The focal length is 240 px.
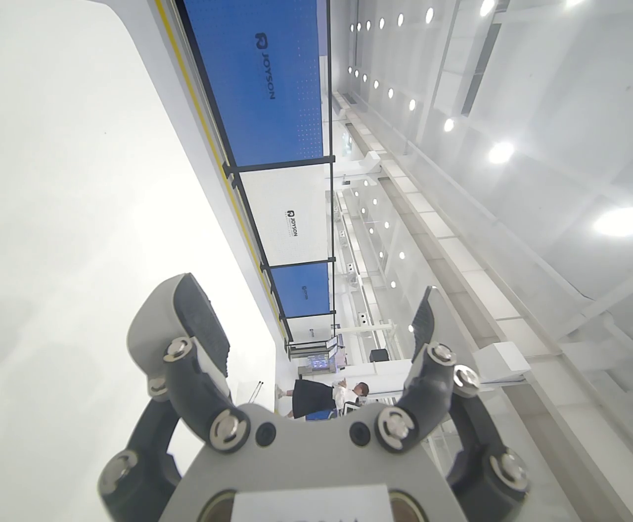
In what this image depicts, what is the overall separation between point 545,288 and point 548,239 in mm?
563

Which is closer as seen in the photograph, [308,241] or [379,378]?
[308,241]

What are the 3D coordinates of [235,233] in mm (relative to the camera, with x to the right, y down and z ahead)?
(-794, -426, 2413)

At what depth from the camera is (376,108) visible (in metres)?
5.421

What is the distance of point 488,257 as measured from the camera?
3.199 meters

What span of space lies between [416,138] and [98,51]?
5187 mm

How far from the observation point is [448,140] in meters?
3.588

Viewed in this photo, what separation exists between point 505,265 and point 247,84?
3.611 m

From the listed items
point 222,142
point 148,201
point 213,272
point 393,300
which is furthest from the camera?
point 393,300

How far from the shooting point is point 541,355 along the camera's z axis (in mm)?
2455

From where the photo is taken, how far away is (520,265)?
2.782m

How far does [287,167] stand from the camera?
2175 mm

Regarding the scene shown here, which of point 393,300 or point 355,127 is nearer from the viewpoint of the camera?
point 393,300

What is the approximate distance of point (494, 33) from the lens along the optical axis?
8.486 ft

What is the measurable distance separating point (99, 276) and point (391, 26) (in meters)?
6.804

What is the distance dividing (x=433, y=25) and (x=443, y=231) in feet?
10.842

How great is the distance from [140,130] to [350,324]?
4.798 m

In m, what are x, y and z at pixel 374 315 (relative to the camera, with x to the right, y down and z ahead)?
(1.403, 0.932, 5.024)

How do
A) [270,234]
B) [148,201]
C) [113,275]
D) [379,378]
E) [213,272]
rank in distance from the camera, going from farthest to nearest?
[379,378] > [270,234] > [213,272] > [148,201] > [113,275]

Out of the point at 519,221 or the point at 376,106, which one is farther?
the point at 376,106

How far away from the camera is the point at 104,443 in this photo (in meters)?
0.207

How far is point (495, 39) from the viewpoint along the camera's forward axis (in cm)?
260.7

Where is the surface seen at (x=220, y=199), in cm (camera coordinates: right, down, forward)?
(-82.9, -67.9, 208.4)
